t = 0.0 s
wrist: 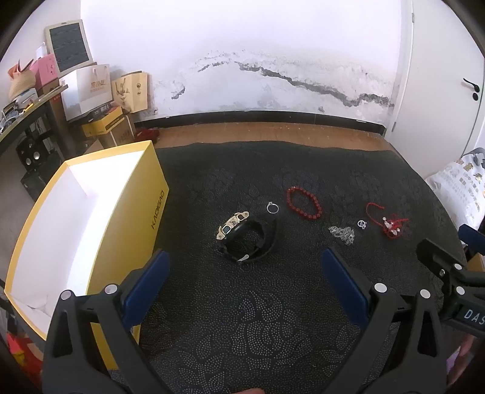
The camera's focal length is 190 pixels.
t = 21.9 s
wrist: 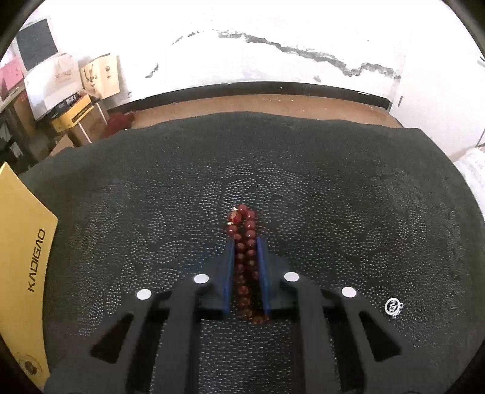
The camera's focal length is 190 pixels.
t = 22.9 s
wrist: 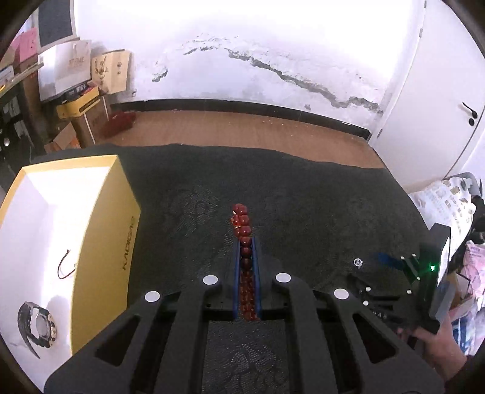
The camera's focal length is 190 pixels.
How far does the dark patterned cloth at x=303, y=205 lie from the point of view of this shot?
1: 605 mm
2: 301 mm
2
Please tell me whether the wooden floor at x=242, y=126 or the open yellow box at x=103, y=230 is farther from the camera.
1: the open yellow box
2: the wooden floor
2
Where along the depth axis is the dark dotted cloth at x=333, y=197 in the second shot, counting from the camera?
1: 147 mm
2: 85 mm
1
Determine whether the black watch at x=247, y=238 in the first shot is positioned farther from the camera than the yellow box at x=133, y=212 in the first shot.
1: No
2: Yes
2
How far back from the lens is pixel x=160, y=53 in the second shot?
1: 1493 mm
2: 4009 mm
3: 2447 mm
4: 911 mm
4
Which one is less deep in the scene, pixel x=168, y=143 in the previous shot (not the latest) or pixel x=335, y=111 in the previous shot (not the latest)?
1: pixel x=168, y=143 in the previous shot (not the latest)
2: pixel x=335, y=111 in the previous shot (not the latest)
1
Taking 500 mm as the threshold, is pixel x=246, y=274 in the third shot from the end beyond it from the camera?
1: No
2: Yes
1
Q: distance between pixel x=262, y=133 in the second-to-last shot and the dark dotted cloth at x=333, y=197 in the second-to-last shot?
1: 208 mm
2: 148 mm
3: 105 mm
3
